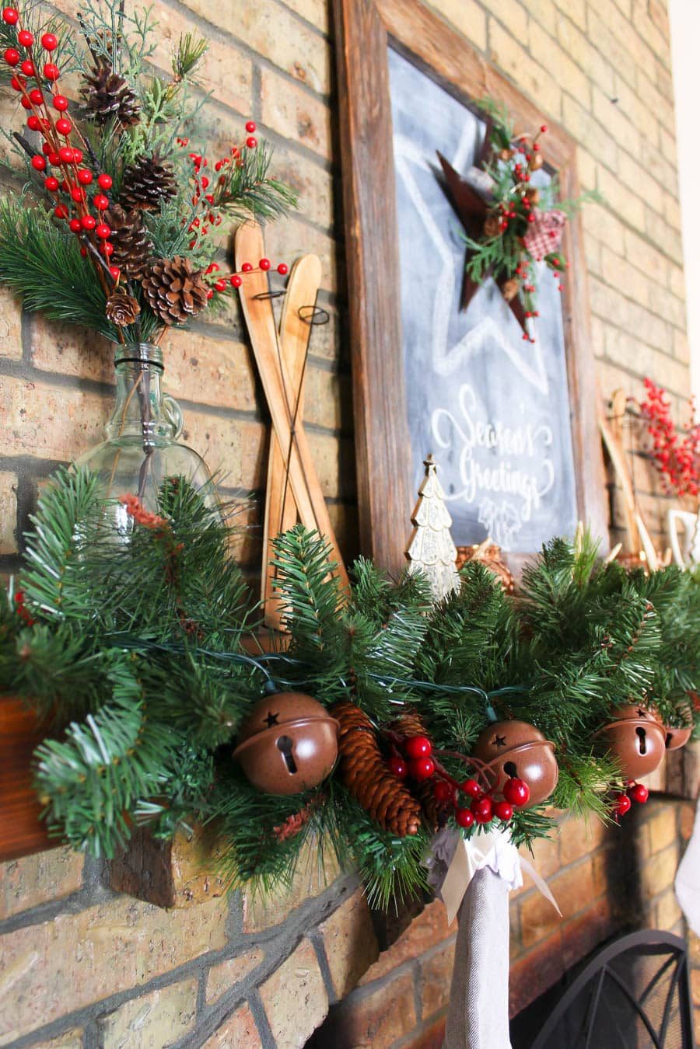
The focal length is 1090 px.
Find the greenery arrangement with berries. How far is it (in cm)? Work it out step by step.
Location: (511, 216)
Opposite edges: (496, 102), (523, 338)
Size in pixels = √((523 − 496)² + (338 − 102)²) = 238 px
Actual size ≈ 36.6 cm
Depth = focal length × actual size / size in pixels = 1090 × 36.6 / 238 = 167.6 cm
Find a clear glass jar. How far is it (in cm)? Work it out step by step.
Location: (143, 438)
Opposite edges: (128, 537), (138, 344)
Size in pixels = √((138 − 128)² + (537 − 344)²) = 193 px
Actual size ≈ 18.6 cm
Depth = focal length × actual size / size in pixels = 1090 × 18.6 / 193 = 105.0 cm
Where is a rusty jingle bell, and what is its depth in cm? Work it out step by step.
Location: (288, 744)
Opposite edges: (253, 785), (320, 704)
Size in pixels = √((320 − 253)² + (785 − 704)²) = 105 px
Actual size ≈ 8.4 cm
Depth = focal length × actual size / size in pixels = 1090 × 8.4 / 105 = 87.2 cm
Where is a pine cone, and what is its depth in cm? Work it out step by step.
Location: (372, 774)
Opposite edges: (335, 704), (405, 835)
Size in pixels = √((405 − 335)² + (835 − 704)²) = 149 px
Actual size ≈ 12.6 cm
Depth = focal length × actual size / size in pixels = 1090 × 12.6 / 149 = 92.2 cm
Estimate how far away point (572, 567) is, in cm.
127.6
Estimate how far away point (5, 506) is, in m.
1.036
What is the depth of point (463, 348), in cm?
160.3
